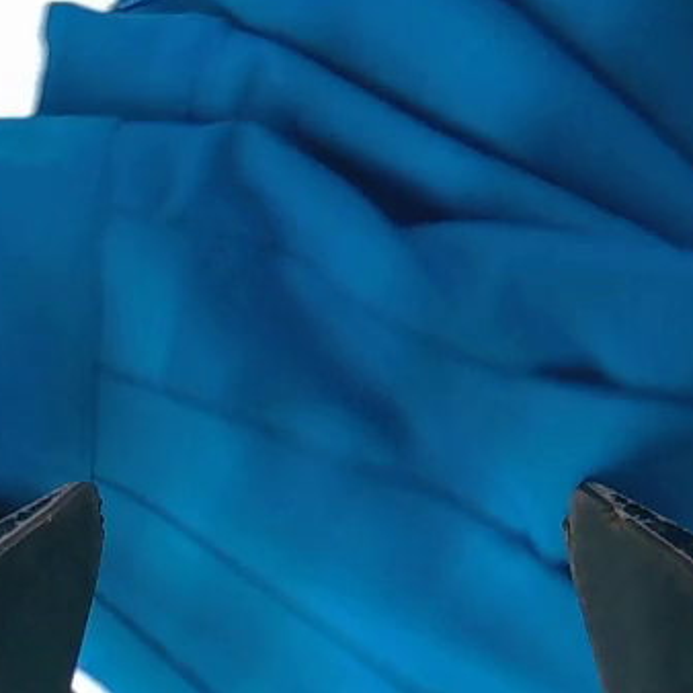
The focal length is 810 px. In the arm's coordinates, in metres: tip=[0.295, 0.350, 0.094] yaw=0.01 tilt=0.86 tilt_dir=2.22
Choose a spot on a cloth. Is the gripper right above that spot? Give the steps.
Cloth: pixel (419, 220)
Going straight down, the gripper lands at: (417, 451)
Gap right in the picture ≈ -0.003 m
Gap up in the picture ≈ 0.049 m
Picture right, in the arm's axes = (cos(yaw), sin(yaw)) = (cos(0.01), sin(0.01)) = (1.000, 0.010)
Picture up, in the arm's axes = (-sin(yaw), cos(yaw)) = (-0.010, 1.000)
Move = gap right × picture right + gap up × picture up = -0.003 × (1.000, 0.010) + 0.049 × (-0.010, 1.000) = (-0.003, 0.049) m
New position = tip + move = (0.295, 0.350) + (-0.003, 0.049) = (0.292, 0.399) m
Length of the move = √((-0.003)² + 0.049²) = 0.049 m
Lined up (within 0.02 m)? 0.049 ≥ 0.02, so no
